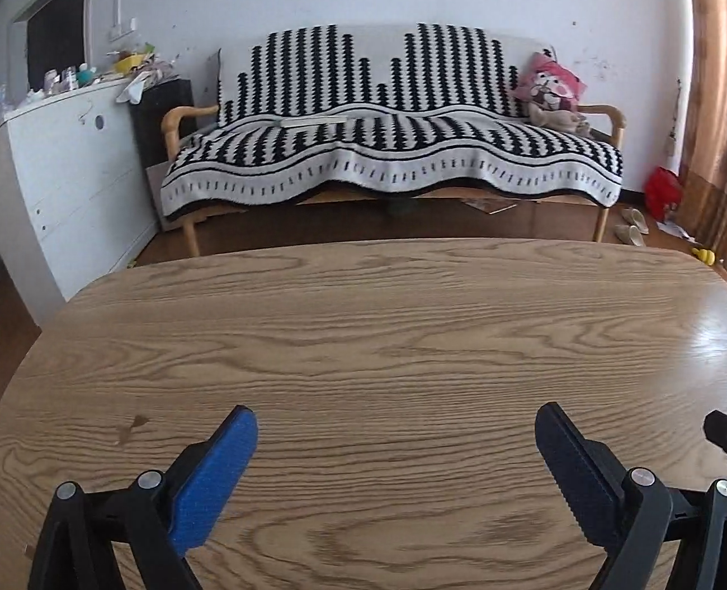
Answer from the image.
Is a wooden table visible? Yes.
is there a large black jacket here No.
